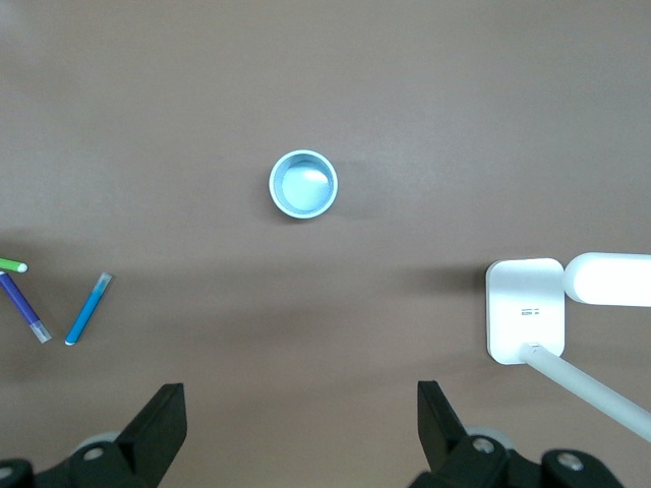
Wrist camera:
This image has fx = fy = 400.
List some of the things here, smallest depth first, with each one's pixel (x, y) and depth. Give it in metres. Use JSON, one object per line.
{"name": "light blue cup", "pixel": [303, 183], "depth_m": 0.608}
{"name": "white desk lamp", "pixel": [525, 298], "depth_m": 0.617}
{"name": "green marker", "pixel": [16, 266], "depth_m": 0.621}
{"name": "blue marker", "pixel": [6, 282], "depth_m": 0.625}
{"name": "blue marker", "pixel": [76, 329], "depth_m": 0.632}

